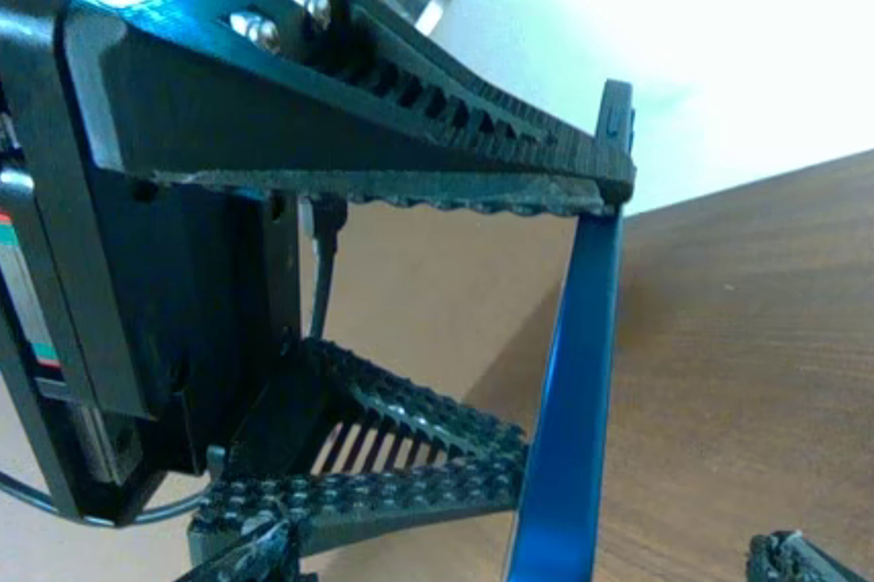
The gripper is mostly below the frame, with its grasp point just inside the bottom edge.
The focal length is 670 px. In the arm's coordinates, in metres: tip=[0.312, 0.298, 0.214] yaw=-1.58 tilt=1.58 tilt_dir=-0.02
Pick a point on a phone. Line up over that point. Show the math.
Phone: pixel (572, 421)
Going straight down, the gripper lands: below the image
Offset right in the image: about 0.021 m
Offset up in the image: about -0.004 m
Image right, in the arm's axes = (cos(yaw), sin(yaw)) = (cos(-1.58), sin(-1.58)) = (-0.009, -1.000)
Image up, in the arm's axes = (-sin(yaw), cos(yaw)) = (1.000, -0.009)
Move = offset right * image right + offset up * image up = 0.021 * (-0.009, -1.000) + (-0.004) * (1.000, -0.009) = (-0.004, -0.021) m
Target = tip + move = (0.312, 0.298) + (-0.004, -0.021) = (0.308, 0.277) m
Length of the move = sqrt((-0.004)^2 + (-0.021)^2) = 0.021 m
Lined up already (within 0.02 m)? 0.021 >= 0.02, so no
